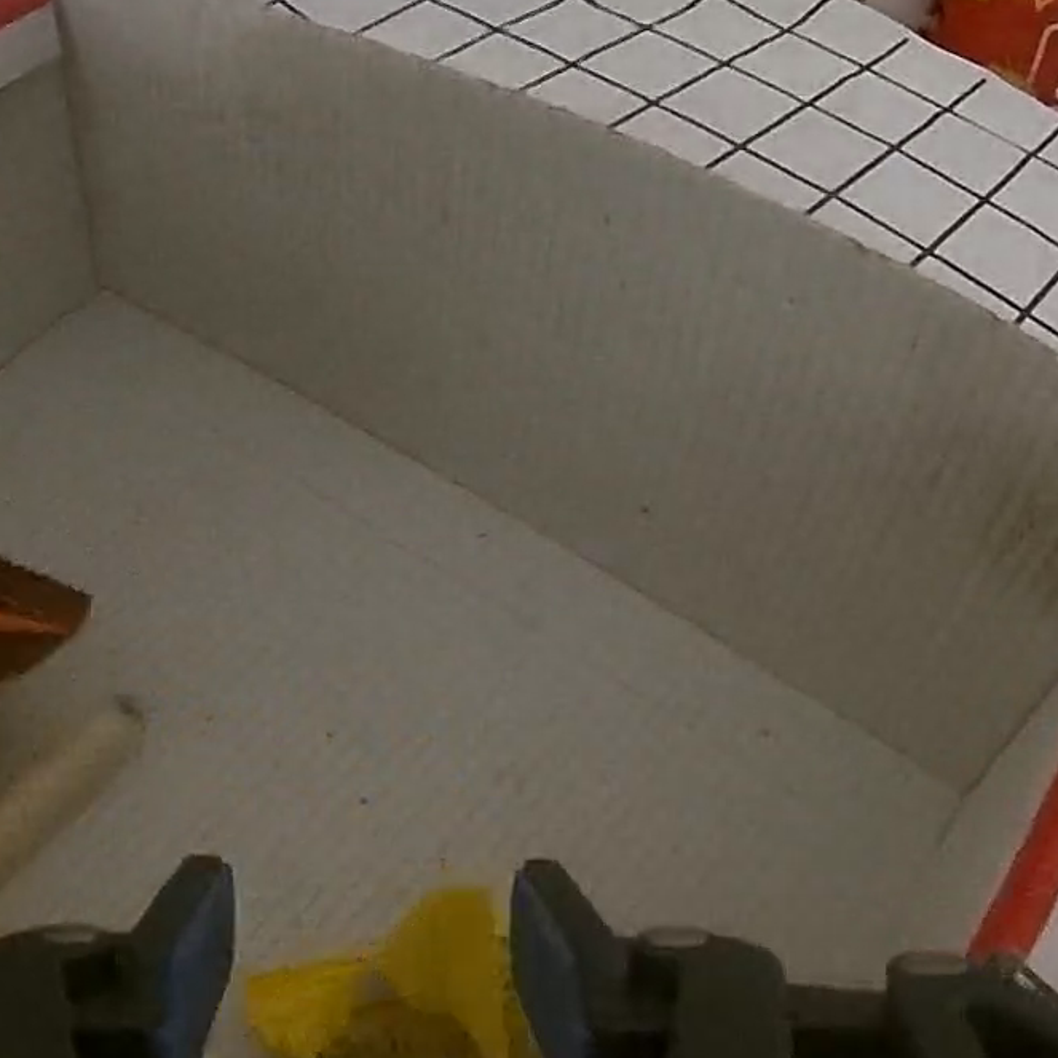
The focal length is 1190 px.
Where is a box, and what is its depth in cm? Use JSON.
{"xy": [501, 489], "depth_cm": 27.7}
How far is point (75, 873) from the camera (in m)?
0.235
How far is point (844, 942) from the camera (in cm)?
22.0
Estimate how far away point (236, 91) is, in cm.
25.1
